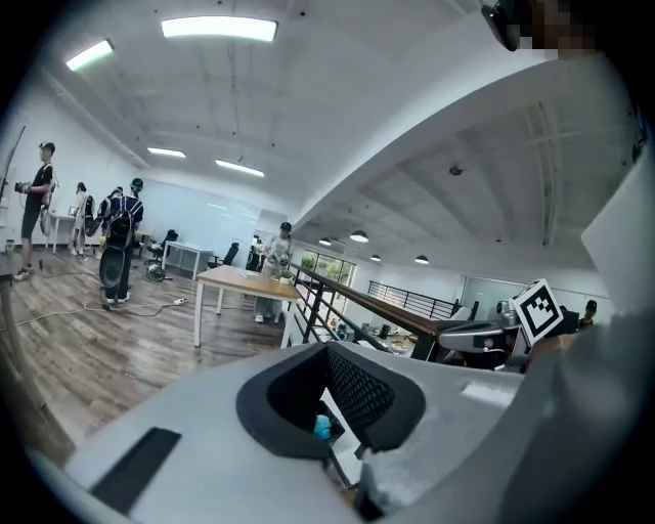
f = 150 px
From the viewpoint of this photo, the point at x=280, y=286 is 6 ft away.
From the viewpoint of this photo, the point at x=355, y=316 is 26 ft away.
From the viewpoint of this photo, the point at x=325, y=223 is 24 ft away.
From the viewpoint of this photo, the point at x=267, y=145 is 11 ft away.
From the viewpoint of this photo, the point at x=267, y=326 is 7 ft away.
